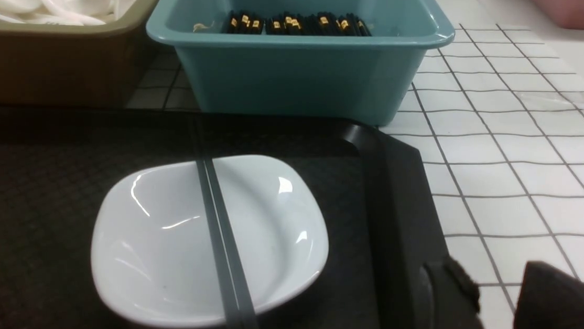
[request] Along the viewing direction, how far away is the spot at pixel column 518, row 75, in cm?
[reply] 49.8 cm
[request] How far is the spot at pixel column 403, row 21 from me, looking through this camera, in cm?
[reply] 44.8 cm
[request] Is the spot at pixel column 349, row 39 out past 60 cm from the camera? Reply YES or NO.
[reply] NO
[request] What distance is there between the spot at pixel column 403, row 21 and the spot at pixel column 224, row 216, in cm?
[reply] 26.6 cm
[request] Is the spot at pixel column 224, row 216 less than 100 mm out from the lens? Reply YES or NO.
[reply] NO
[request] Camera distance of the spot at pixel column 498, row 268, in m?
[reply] 0.292 m
